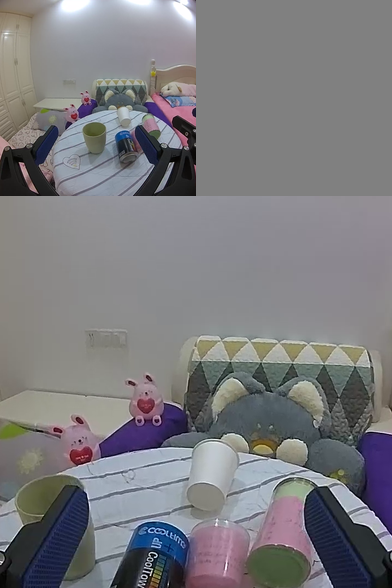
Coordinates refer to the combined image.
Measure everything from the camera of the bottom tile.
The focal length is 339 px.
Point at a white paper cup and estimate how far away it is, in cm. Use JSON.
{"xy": [211, 475], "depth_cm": 44.6}
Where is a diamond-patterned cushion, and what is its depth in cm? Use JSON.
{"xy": [280, 366], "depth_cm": 114.4}
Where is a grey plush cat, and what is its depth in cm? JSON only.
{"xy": [266, 421], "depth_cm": 101.2}
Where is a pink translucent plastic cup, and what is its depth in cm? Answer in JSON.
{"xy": [217, 557], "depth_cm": 30.1}
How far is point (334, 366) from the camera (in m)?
1.09
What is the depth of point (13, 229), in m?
1.54
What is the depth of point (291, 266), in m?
1.15
